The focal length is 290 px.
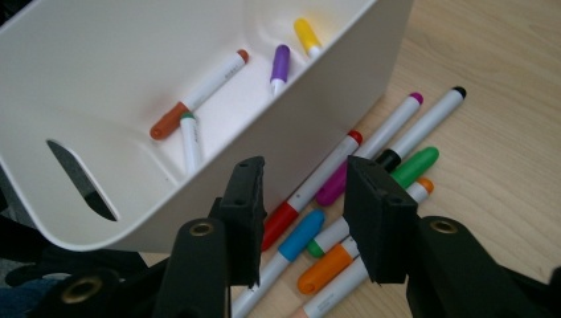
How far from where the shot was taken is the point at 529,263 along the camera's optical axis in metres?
0.208

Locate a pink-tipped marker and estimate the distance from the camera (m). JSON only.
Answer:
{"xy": [397, 119], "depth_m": 0.251}

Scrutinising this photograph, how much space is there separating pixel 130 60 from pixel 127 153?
0.087 metres

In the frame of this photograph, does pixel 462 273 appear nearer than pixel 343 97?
Yes

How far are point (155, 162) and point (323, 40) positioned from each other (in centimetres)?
21.2

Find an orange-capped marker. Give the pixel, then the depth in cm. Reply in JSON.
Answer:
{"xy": [335, 261], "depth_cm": 21.8}

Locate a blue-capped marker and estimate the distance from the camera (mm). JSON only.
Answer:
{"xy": [291, 249], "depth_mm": 227}

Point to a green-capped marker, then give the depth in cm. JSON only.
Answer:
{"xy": [412, 166], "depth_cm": 23.2}

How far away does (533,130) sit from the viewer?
0.240 m

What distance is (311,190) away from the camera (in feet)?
0.798

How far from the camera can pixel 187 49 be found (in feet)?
0.928

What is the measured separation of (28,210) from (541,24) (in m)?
0.417

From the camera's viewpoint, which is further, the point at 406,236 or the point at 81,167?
the point at 81,167

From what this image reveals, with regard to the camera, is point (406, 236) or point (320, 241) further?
point (320, 241)

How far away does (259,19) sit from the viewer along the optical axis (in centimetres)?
31.3

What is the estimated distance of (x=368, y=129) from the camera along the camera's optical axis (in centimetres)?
26.8

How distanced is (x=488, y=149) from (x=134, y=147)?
325 millimetres

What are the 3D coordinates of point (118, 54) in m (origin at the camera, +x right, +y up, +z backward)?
(-0.136, 0.087, -0.240)

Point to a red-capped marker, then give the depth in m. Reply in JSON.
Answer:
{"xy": [311, 190], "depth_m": 0.243}

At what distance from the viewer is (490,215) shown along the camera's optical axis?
0.732ft

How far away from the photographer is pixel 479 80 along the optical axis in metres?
0.265

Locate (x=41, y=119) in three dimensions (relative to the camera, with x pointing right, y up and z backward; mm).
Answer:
(-170, 28, -204)

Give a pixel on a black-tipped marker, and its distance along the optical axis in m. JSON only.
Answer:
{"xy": [434, 118], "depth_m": 0.245}
